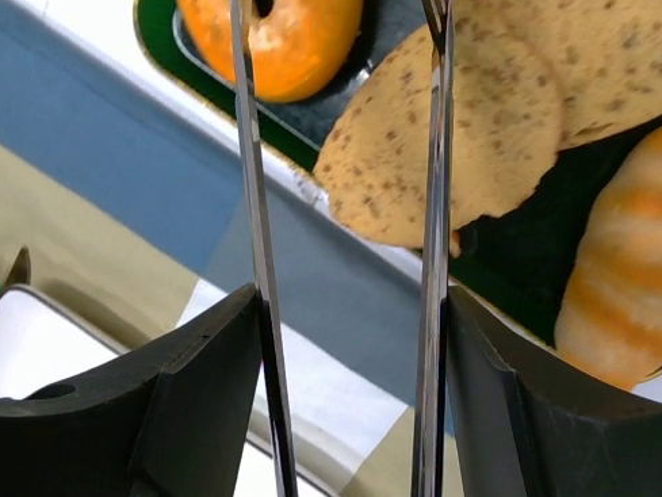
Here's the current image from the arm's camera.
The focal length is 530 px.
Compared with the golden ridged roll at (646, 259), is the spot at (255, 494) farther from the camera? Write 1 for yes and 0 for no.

1

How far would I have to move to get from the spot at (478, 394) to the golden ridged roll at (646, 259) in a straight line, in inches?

Around 6.1 inches

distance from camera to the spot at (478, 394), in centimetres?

Around 9.6 centimetres

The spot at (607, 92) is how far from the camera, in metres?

Around 0.211 metres

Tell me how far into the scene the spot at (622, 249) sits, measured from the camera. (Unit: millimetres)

Around 214 millimetres

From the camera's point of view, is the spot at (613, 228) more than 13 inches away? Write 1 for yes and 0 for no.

0

